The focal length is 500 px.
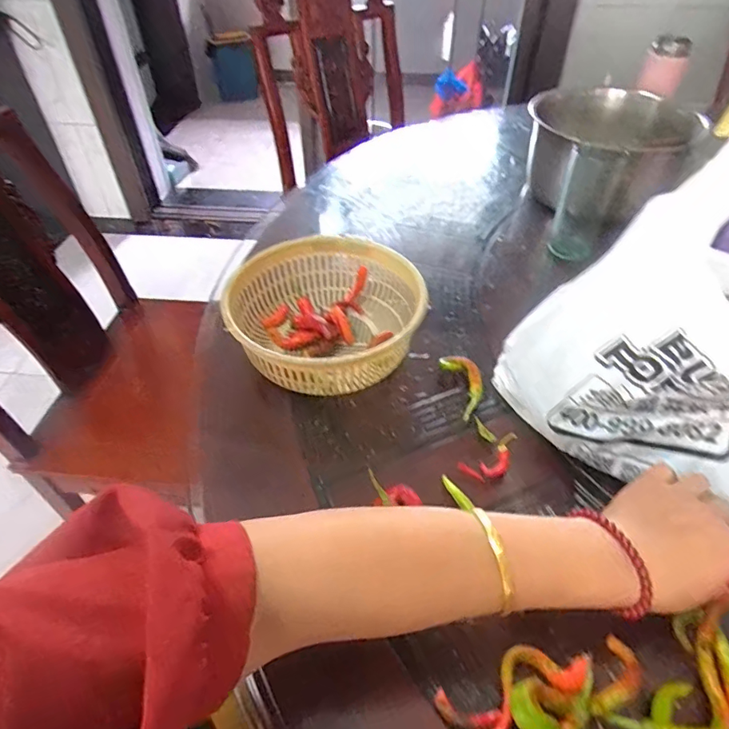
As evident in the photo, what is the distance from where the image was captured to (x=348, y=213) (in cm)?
78.5

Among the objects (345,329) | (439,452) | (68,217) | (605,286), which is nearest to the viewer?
(605,286)

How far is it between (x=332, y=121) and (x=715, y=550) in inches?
62.05

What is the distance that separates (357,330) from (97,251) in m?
0.785

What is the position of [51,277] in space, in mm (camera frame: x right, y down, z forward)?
(-598, -166, 957)

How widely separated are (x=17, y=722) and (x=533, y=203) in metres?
0.825

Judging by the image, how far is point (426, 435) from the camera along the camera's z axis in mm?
470

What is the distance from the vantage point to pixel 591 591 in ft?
0.917

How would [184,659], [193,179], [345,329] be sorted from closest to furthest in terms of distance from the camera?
[184,659] < [345,329] < [193,179]

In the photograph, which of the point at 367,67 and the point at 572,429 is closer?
the point at 572,429

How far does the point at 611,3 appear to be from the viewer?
1.580 metres

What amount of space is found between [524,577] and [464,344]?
12.27 inches

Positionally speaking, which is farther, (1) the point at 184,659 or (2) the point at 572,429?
(2) the point at 572,429

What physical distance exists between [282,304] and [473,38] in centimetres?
200.7

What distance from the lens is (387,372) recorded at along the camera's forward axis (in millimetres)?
497

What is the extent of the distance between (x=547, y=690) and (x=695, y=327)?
24.7cm

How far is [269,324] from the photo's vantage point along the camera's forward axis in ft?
1.819

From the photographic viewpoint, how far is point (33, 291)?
3.160 ft

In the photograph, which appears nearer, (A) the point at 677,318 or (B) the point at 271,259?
(A) the point at 677,318

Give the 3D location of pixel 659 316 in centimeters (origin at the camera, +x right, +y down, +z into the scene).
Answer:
(20.1, -3.3, 34.3)

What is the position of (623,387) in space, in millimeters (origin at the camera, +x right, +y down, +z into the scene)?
(193, 17, 377)

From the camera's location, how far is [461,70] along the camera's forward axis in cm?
215.8

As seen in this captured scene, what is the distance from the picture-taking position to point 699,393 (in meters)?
0.378
